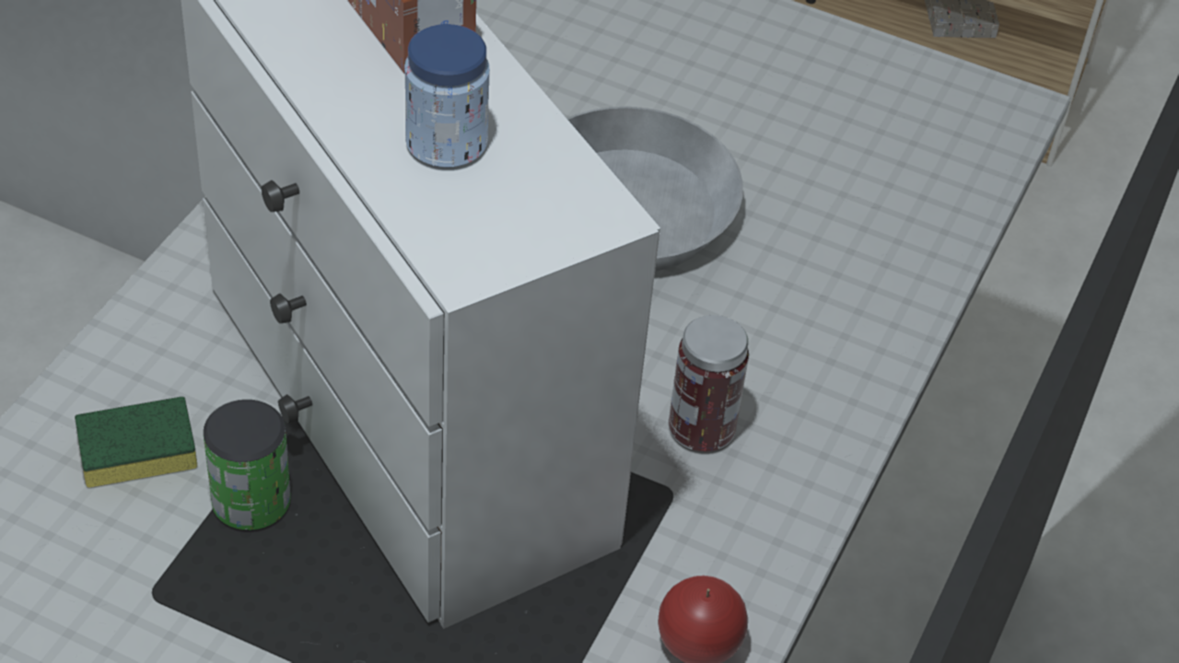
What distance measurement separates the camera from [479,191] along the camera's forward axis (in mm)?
1626

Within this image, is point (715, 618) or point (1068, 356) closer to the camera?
point (1068, 356)

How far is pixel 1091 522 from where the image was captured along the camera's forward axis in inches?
120.74

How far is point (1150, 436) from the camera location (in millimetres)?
3191

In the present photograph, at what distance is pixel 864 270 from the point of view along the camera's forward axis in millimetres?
2190

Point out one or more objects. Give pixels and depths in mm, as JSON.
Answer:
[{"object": "sponge", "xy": [135, 441], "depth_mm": 1930}, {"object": "jar", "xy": [708, 383], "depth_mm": 1923}]

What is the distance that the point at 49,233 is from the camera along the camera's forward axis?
3.342m

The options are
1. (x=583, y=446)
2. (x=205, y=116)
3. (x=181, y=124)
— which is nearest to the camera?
(x=583, y=446)

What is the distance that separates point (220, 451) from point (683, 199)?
653mm

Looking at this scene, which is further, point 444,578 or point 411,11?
point 444,578

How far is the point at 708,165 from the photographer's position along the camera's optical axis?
7.402ft

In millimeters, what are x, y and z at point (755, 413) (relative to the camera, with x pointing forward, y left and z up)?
(2042, -167, -83)

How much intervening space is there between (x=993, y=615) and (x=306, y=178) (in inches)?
38.14

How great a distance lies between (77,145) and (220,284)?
1222 mm

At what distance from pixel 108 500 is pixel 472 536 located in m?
0.387

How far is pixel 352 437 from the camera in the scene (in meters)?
1.841

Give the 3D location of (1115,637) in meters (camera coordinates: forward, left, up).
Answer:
(2.927, -0.758, -0.441)

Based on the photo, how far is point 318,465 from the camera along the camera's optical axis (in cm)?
196.1
